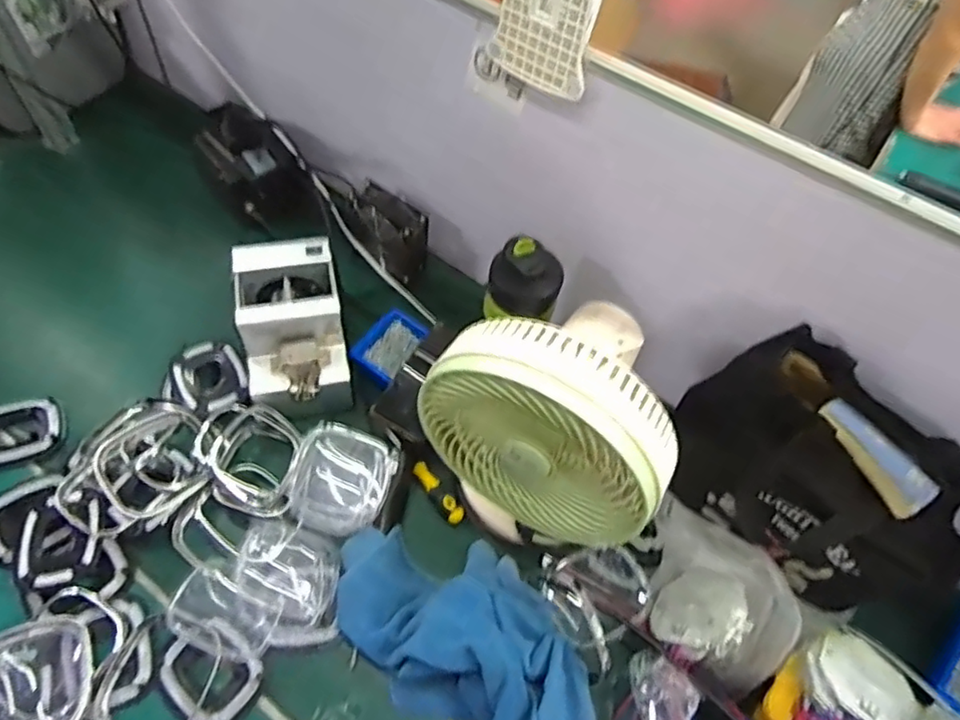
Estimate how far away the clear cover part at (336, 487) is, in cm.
72.1
